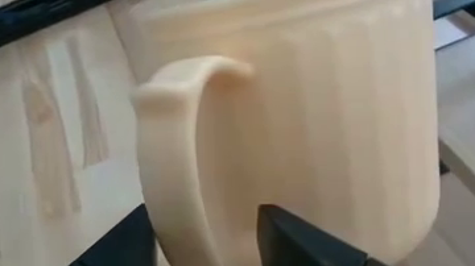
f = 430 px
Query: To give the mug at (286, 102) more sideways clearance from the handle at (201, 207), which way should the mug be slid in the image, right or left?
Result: right
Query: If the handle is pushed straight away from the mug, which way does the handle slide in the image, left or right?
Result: left
